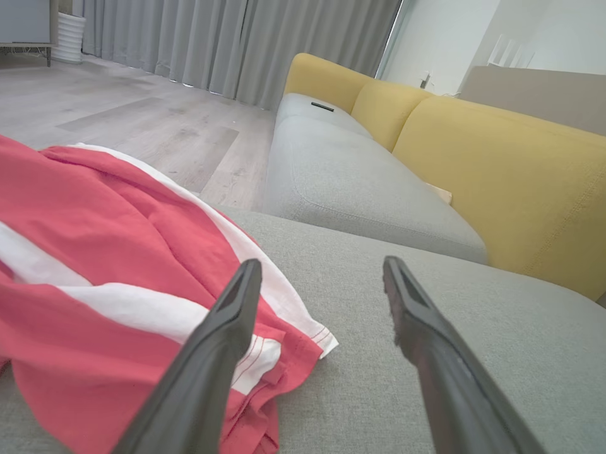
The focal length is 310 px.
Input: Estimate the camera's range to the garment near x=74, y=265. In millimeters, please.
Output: 196 millimeters
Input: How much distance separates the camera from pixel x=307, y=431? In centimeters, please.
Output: 19.2 centimeters
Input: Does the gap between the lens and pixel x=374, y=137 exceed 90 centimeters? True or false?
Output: true
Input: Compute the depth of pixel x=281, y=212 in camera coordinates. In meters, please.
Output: 0.706 meters
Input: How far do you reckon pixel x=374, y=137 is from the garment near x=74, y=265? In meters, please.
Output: 1.956 meters
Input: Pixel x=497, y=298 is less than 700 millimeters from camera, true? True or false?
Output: true
